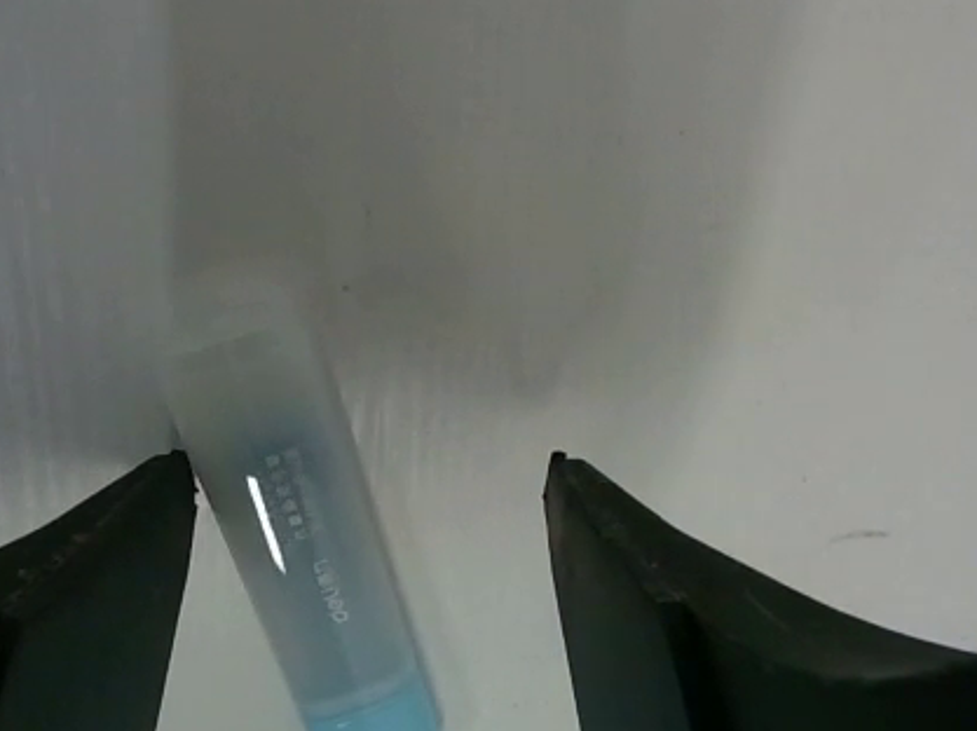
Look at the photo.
The light-blue stick located at x=303, y=572 sits 0.8 inches from the gripper's fingertips.
